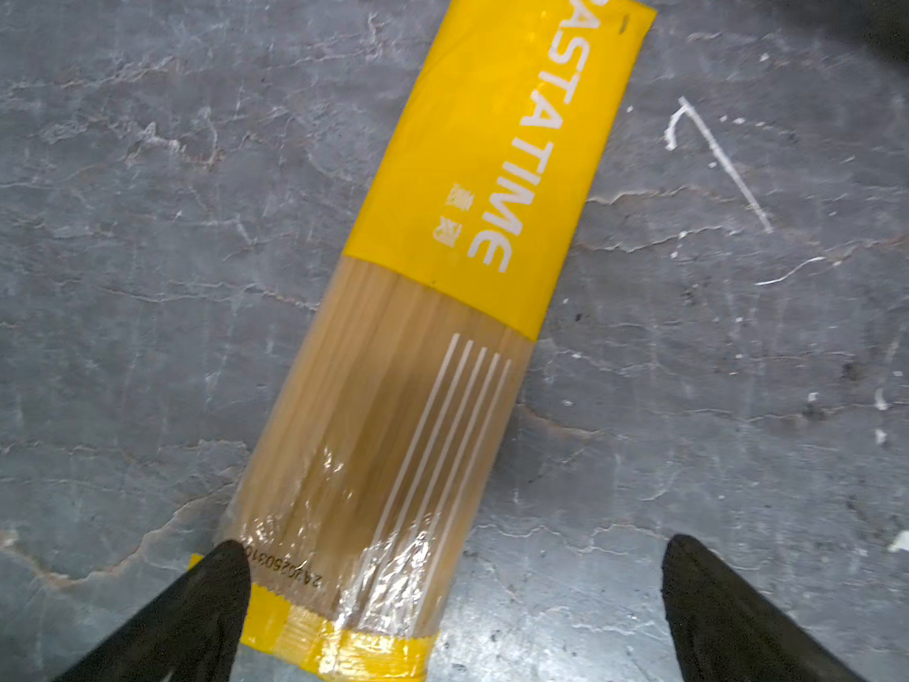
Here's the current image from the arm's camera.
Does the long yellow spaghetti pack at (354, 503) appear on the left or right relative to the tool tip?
left
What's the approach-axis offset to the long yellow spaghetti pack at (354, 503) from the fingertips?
40mm
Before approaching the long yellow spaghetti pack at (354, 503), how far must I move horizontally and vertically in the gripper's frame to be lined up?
left: 34mm and down: 24mm
